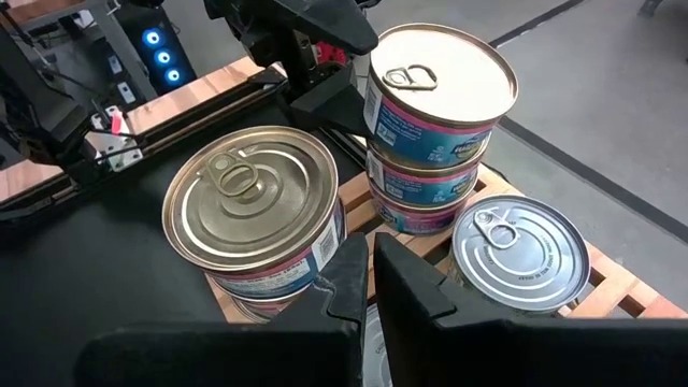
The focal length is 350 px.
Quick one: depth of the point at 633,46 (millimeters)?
Somewhere near 2159 mm.
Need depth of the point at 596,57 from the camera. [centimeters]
The camera is 214 cm from the point at 596,57.
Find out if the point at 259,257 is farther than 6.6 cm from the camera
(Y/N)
Y
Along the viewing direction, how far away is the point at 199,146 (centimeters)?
63 cm, roughly.
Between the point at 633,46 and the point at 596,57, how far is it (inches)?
Roughly 10 in in a straight line.
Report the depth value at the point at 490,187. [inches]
About 12 in.
